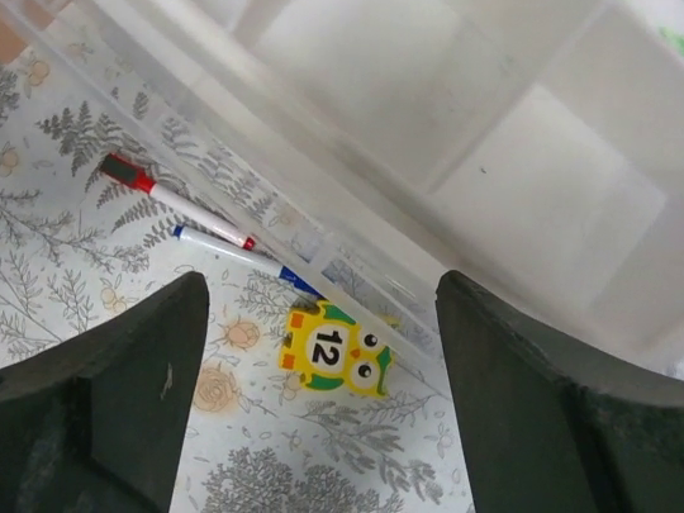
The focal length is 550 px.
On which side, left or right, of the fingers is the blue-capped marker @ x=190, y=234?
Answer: Left.
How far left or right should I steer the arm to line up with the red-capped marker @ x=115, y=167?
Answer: 12.7 cm to the left.
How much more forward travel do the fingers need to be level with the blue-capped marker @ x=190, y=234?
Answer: Roughly 12.8 cm.
